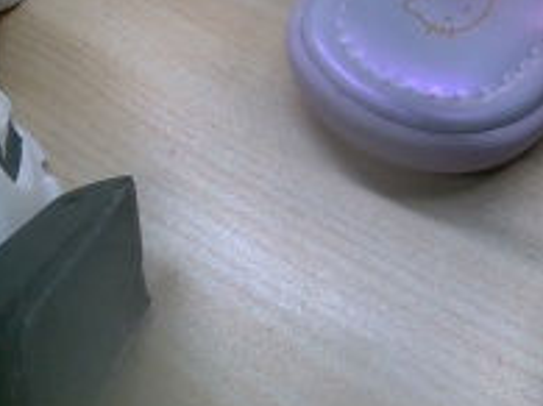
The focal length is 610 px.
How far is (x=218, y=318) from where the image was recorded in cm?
10.5

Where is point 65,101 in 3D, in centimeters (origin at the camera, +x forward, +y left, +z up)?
(12.7, 4.2, 2.1)

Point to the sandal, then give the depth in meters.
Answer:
(441, 48), 0.105 meters

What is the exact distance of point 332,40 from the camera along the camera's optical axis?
108mm

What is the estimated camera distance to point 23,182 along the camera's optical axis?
105 mm

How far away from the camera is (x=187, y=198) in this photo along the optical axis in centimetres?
11.5

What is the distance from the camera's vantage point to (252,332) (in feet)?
0.338

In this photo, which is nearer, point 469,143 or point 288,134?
point 469,143

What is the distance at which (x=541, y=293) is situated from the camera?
0.100m

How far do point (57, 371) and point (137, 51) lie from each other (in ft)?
0.263

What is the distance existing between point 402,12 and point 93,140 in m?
0.065

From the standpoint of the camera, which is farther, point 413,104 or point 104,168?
point 104,168

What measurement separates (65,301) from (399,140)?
5.7 cm

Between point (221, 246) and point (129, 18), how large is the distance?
5.9 cm

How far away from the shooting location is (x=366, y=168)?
0.372 feet

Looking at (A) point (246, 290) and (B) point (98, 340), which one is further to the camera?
(A) point (246, 290)

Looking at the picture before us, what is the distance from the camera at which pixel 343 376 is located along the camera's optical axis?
0.098 metres

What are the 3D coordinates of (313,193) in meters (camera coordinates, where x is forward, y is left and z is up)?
(0.113, -0.008, 0.002)
